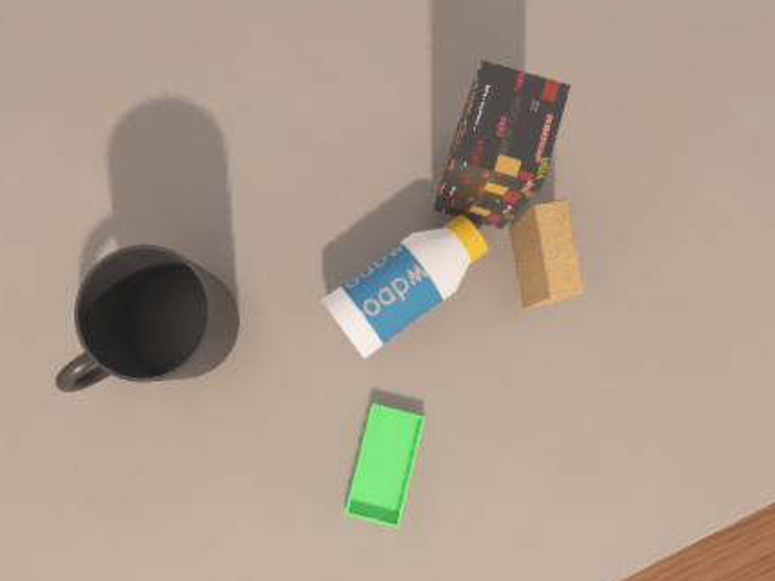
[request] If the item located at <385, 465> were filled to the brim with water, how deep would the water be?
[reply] 0.008 metres
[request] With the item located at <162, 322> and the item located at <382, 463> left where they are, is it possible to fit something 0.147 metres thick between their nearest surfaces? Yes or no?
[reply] no
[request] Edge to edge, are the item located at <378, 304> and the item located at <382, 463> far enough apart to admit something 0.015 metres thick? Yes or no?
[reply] yes
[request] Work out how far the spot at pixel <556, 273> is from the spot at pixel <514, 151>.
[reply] 0.081 metres
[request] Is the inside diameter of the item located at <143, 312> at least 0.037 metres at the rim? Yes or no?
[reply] yes
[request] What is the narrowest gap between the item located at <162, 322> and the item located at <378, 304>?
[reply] 0.058 metres
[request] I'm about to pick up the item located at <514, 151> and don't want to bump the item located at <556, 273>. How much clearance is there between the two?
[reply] 0.005 metres
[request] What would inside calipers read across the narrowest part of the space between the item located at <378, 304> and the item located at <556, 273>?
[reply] 0.021 metres
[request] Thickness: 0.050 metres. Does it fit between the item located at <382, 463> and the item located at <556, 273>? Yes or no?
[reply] yes
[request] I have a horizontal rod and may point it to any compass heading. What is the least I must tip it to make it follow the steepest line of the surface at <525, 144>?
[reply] 0°
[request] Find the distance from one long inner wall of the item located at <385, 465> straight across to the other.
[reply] 0.033 metres
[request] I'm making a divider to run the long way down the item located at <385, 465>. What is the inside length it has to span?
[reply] 0.071 metres
